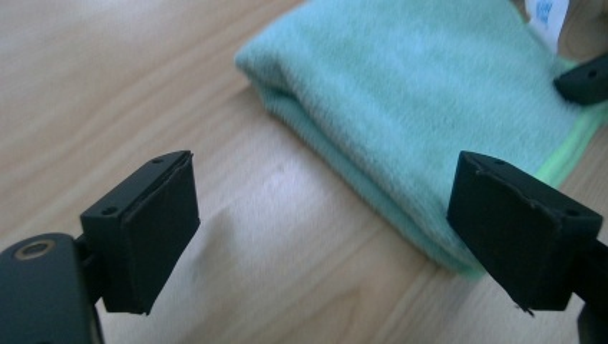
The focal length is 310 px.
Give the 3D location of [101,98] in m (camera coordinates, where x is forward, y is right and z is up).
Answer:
(0.136, -0.089, 0.033)

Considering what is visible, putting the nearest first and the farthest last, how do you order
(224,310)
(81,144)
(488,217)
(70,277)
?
(70,277) → (488,217) → (224,310) → (81,144)

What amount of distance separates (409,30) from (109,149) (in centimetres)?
14.0

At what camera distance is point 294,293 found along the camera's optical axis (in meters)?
0.11

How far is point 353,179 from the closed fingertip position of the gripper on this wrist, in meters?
0.02

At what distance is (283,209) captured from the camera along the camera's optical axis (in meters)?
0.12

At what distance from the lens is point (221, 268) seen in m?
0.11

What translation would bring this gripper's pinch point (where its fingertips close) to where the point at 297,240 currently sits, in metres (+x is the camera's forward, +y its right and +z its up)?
(0.005, -0.012, -0.023)

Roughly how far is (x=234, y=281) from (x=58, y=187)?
79 millimetres

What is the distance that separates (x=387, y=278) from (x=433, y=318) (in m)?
0.02

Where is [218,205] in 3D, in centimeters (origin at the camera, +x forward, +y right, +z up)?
(12.0, -3.3, -1.3)

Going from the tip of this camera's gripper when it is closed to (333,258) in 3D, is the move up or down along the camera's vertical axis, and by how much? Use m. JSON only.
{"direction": "down", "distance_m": 0.030}

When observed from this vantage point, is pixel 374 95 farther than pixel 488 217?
Yes

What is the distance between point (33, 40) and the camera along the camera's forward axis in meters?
0.15

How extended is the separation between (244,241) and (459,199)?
0.07 m

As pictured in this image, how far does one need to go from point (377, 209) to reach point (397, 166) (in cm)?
1.9

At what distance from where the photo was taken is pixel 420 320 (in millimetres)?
108

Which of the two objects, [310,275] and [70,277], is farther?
[310,275]

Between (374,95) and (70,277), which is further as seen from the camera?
(374,95)

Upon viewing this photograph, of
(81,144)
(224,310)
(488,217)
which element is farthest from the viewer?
(81,144)

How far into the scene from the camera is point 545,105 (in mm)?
136

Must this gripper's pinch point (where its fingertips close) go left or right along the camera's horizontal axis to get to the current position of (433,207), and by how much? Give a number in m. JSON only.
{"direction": "right", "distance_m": 0.032}

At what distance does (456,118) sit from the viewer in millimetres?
127

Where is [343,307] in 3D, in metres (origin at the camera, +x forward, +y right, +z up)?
(0.108, 0.014, -0.047)

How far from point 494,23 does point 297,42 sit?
0.10 meters

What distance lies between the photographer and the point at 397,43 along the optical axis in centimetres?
13.9

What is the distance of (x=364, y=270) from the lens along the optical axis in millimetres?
114
